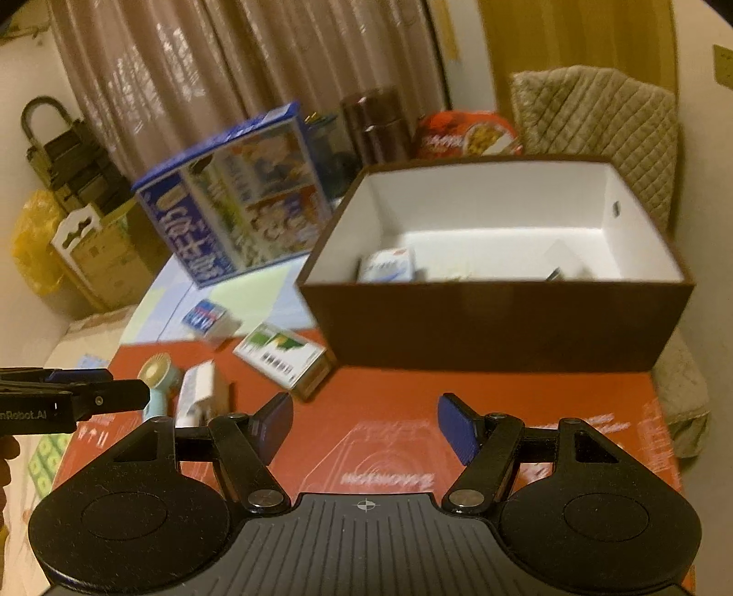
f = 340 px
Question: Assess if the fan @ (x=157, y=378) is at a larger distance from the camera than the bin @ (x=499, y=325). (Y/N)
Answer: Y

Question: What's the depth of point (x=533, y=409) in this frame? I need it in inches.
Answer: 10.8 in

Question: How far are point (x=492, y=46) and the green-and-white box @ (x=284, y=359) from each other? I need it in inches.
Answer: 26.2 in

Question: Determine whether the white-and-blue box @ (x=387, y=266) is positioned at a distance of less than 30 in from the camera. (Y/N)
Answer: Y

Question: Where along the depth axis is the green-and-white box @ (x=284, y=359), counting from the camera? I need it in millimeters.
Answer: 362 mm

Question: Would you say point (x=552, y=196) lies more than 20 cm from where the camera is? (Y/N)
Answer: Y

